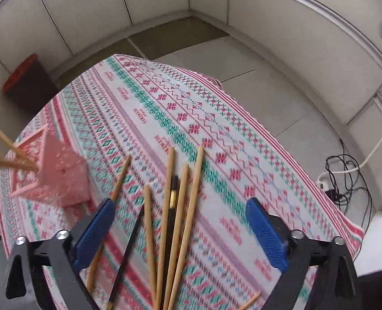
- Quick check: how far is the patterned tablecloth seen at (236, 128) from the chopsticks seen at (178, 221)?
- About 15.0 centimetres.
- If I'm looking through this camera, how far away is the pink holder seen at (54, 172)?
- About 14.4 centimetres.
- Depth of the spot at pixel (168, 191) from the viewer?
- About 20.4 centimetres.
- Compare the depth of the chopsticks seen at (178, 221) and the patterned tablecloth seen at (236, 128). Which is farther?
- The patterned tablecloth.
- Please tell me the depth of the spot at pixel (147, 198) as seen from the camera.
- About 20.1 centimetres.
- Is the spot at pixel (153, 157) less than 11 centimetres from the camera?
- No.
